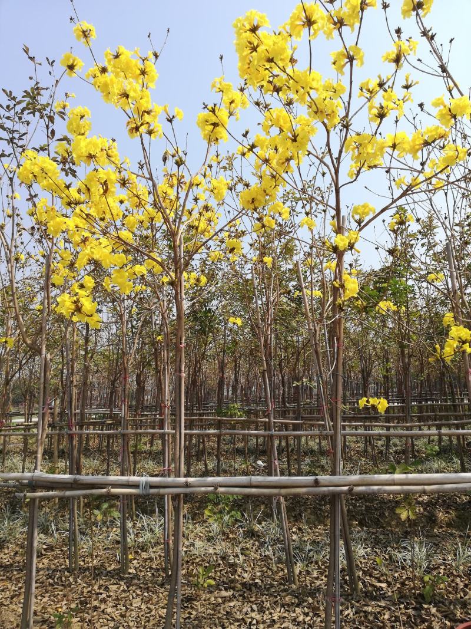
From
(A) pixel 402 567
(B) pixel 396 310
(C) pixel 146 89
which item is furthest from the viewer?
(B) pixel 396 310

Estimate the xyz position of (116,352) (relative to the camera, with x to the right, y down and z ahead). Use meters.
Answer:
(-2.27, 0.73, 7.57)

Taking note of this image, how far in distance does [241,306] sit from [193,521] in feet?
11.2

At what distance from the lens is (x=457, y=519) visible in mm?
4070

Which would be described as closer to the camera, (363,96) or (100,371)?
(363,96)

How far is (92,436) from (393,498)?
26.0 feet

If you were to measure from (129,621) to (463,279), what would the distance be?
527 centimetres

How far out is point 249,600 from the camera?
2826 millimetres

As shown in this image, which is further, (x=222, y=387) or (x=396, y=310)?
(x=222, y=387)

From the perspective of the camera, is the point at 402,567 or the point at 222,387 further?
the point at 222,387

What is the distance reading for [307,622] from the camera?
253 cm

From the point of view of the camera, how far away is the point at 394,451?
7.18 m

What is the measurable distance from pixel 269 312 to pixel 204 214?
1210mm

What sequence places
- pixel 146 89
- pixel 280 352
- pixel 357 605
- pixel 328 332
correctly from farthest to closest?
pixel 280 352 > pixel 328 332 > pixel 357 605 > pixel 146 89

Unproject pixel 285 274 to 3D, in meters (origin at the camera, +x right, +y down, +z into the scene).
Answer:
(0.67, -0.53, 5.25)

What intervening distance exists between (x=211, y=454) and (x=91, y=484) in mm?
6138

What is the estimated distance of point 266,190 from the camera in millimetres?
2119

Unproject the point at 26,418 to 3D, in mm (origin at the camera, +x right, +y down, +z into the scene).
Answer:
(-5083, 2517, 9609)

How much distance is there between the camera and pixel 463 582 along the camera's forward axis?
297 centimetres

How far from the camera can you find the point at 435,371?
36.6 ft

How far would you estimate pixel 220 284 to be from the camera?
198 inches

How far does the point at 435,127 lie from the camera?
197 centimetres

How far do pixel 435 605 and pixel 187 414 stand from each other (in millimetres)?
5396
